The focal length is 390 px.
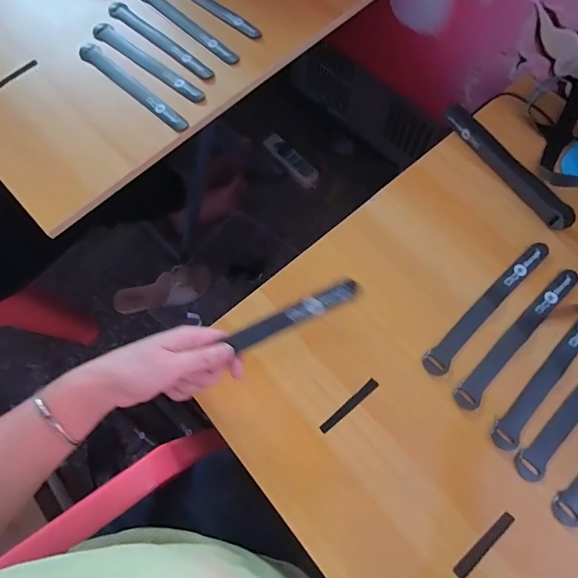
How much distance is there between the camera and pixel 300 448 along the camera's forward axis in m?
0.378

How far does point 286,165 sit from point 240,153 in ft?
0.478

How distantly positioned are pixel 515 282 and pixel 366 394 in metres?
0.209

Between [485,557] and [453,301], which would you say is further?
[453,301]

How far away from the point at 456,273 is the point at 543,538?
10.17 inches

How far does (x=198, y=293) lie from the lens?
38.79 inches

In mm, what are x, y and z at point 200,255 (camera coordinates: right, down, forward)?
(-213, -81, 932)

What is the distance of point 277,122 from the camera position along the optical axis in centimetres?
109.7

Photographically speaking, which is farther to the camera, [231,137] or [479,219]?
[231,137]

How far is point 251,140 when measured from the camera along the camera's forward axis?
0.930 meters

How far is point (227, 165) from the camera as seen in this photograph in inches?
36.12

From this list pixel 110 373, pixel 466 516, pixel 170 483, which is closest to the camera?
pixel 110 373

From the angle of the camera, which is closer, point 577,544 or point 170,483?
point 577,544

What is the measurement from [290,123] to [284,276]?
2.699 feet

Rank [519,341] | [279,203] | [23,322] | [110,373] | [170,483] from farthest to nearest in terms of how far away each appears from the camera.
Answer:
1. [279,203]
2. [23,322]
3. [170,483]
4. [519,341]
5. [110,373]

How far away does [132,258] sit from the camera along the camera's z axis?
0.960m

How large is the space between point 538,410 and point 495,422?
0.046 metres

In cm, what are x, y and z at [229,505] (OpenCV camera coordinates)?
(-6.1, 22.4, 40.7)

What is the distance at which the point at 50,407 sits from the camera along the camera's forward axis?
312 millimetres

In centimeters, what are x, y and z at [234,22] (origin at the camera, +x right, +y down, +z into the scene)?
(-7.9, -38.6, 55.4)

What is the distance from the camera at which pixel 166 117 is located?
18.52 inches

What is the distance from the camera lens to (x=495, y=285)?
1.409ft

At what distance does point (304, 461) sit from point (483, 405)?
184 millimetres
